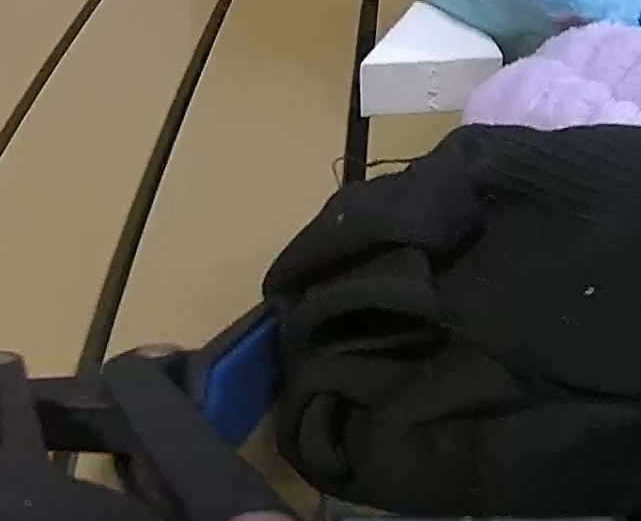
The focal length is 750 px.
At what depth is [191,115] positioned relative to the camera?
0.777ft

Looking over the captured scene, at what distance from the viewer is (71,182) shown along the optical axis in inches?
8.55

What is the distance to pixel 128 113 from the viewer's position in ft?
0.788

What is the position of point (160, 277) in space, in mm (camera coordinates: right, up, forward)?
(-41, -5, 191)

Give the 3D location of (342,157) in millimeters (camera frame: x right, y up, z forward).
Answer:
(6, 30, 218)

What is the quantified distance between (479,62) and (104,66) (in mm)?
136

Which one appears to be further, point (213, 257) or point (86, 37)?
point (86, 37)

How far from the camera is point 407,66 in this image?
21.7cm

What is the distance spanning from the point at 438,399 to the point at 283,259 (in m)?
0.041

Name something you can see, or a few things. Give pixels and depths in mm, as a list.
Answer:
- crumpled black cloth (519,291): 121 mm
- white block (424,71): 218 mm

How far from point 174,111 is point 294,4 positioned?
0.077m

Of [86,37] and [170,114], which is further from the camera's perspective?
[86,37]

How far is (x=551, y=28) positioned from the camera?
0.195 metres

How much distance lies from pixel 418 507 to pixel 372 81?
135 millimetres

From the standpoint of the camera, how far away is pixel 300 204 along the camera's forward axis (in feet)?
0.675

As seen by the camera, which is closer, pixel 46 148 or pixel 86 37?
pixel 46 148

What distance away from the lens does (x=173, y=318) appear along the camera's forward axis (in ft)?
0.593

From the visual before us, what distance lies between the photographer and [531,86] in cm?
16.9
